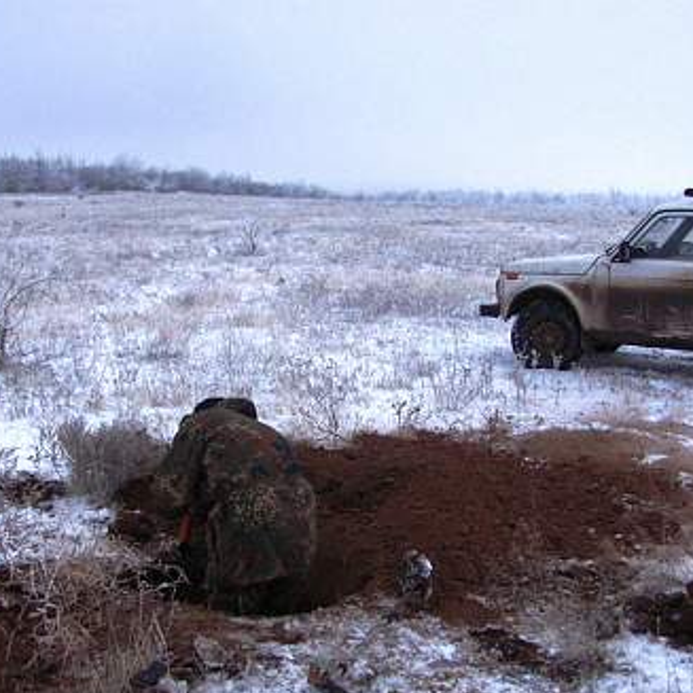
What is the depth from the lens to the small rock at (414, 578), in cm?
491.8
